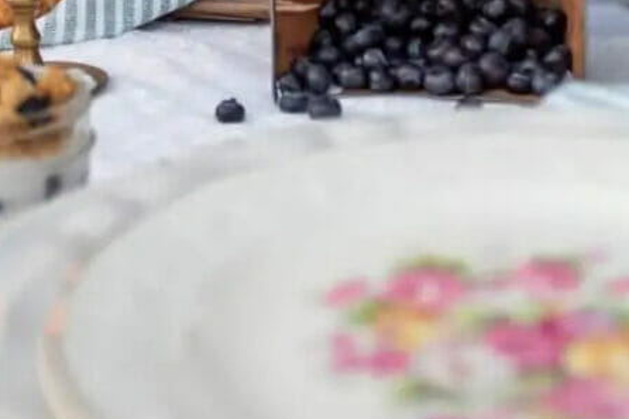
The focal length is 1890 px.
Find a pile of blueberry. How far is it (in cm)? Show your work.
Location: (426, 38)
Endpoints: (310, 41), (564, 35)
Span in the image = √((564 − 310)² + (41 − 35)²) = 254 px
Physical span ≈ 11.6 cm
Depth = focal length × physical span ÷ span in the image = 1890 × 11.6 ÷ 254 = 86.3 cm
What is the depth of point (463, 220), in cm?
57.2
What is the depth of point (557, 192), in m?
0.581
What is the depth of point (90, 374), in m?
0.495
